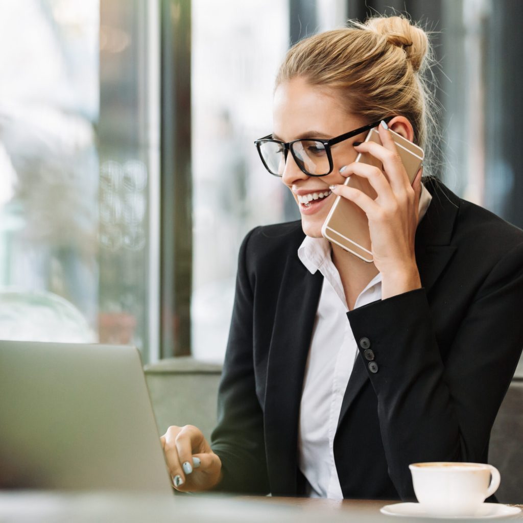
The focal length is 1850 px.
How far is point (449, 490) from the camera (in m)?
1.98
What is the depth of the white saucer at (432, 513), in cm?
199.7
